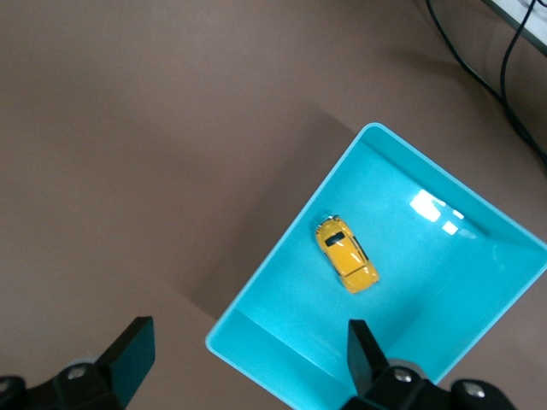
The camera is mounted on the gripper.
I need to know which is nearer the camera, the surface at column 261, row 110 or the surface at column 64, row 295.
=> The nearer one is the surface at column 261, row 110.
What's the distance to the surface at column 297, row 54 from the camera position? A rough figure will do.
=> I'd say 43 centimeters.
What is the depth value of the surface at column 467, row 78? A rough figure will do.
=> Around 41 centimeters.
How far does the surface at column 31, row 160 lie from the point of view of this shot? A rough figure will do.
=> Approximately 48 centimeters.
